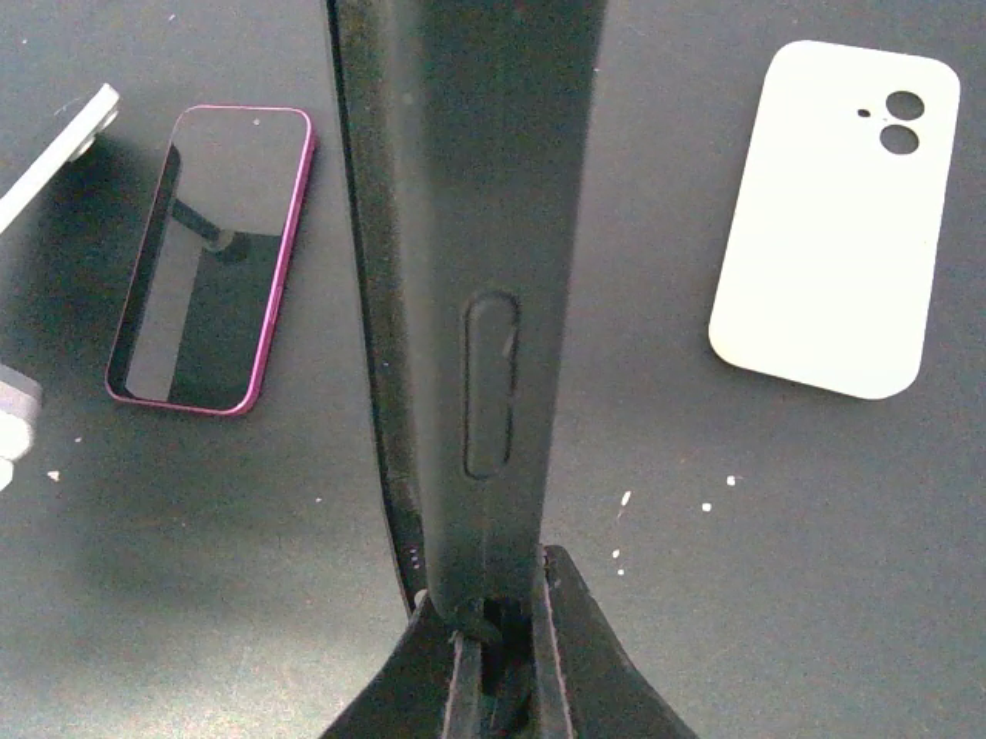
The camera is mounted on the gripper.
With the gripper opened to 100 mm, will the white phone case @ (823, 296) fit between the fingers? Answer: yes
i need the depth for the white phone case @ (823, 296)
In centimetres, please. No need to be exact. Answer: 24 cm
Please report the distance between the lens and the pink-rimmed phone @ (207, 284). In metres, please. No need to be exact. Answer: 0.27 m
